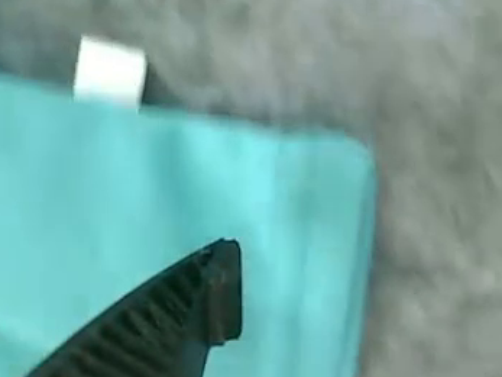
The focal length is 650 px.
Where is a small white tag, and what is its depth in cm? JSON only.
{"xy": [109, 71], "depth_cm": 13.6}
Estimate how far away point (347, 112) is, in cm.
14.2
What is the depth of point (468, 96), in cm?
14.0
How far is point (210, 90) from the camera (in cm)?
14.1
